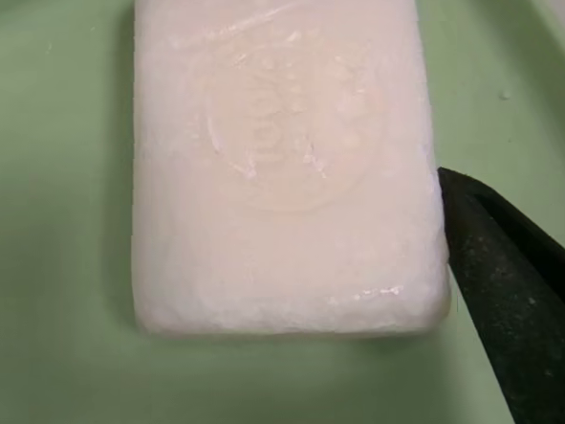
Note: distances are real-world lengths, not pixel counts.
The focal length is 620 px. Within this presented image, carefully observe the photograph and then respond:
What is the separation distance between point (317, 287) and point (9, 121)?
0.301ft

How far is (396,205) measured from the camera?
4.75 inches

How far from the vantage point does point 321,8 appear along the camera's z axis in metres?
0.131

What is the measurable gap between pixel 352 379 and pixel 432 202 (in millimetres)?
42

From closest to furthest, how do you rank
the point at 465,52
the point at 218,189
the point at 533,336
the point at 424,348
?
the point at 533,336 < the point at 218,189 < the point at 424,348 < the point at 465,52

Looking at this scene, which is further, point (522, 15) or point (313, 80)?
point (522, 15)

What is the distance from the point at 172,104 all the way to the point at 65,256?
0.047m

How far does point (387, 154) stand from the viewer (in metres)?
0.123

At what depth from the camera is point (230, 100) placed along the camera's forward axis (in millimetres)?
125

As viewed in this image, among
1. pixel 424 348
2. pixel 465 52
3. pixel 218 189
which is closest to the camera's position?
pixel 218 189

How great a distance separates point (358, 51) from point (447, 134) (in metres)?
0.037

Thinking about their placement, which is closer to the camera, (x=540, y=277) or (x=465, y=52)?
(x=540, y=277)

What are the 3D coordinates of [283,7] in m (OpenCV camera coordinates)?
(0.000, -0.042, 0.130)

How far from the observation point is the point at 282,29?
0.423 ft

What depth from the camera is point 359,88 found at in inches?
4.97

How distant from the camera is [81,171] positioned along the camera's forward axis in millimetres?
147

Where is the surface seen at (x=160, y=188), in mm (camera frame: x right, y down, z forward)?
(-24, -5, 118)

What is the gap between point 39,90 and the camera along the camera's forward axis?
0.153 metres

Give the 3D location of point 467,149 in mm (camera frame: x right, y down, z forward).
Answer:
(41, -14, 154)

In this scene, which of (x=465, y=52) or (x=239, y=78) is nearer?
(x=239, y=78)

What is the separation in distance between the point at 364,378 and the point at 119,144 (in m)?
0.079

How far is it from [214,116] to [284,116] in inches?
0.54

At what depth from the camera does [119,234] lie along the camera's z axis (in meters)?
0.144
